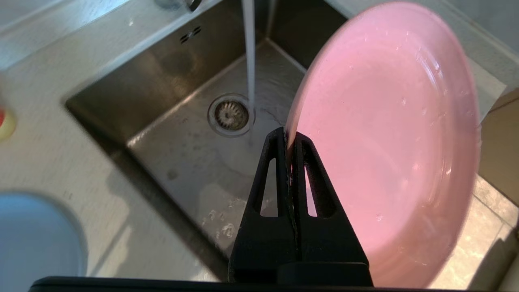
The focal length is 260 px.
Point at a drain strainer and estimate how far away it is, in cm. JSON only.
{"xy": [229, 119], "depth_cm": 66.4}
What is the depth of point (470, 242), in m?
1.226
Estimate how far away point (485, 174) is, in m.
1.276
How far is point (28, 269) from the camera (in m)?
0.324
